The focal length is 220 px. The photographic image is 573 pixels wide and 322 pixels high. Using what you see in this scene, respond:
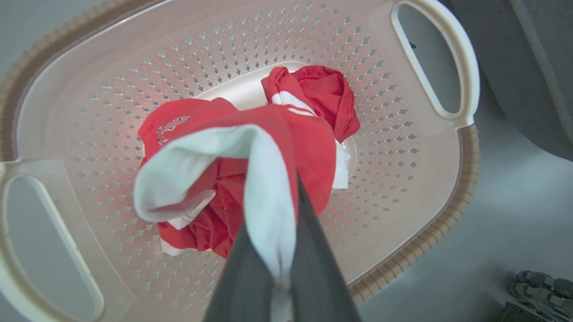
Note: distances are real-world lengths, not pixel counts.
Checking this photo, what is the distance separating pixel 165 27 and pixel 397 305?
0.444 metres

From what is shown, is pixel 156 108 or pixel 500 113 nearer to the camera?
pixel 156 108

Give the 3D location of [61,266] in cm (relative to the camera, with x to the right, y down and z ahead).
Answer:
(-28.2, 14.3, 25.9)

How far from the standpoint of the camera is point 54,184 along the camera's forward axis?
14.0 cm

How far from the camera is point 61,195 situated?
0.142m

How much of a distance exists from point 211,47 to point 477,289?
515 millimetres

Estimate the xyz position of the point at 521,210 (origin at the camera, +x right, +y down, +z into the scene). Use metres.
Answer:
(0.397, 0.095, 0.346)

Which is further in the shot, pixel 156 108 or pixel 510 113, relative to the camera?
pixel 510 113

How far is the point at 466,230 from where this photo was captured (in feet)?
1.101

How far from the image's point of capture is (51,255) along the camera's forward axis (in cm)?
25.9

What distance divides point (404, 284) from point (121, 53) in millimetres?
437

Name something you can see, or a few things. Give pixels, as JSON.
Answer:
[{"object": "clothing", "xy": [268, 134]}]

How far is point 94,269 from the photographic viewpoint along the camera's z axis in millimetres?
140

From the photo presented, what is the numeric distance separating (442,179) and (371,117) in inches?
4.03

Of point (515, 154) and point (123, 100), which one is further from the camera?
point (515, 154)

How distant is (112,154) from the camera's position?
20.1cm

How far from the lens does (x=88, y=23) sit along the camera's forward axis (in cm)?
12.9

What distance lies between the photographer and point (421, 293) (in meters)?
0.325
